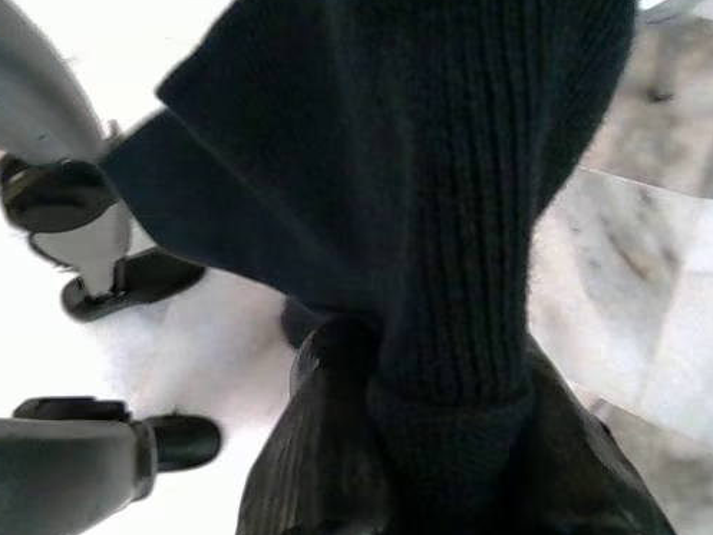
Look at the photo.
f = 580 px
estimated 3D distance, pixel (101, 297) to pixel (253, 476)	27 in.
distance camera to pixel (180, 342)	29 in.
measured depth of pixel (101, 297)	27 in.
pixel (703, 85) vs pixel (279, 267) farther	Pixel (703, 85).
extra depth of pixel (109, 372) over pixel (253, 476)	26 in.
